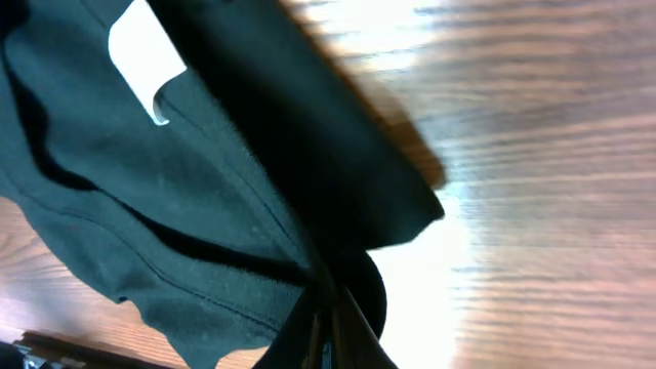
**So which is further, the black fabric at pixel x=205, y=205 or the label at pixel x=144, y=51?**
The black fabric is the more distant one.

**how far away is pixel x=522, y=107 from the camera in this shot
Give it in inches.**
Maybe 5.1 in.

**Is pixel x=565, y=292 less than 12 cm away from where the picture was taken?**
nope

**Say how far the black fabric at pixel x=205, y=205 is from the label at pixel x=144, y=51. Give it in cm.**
It's about 8.5 cm.

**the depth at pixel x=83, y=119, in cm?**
I'd say 20.3 cm.

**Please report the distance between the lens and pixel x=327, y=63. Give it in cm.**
Around 14.4 cm.

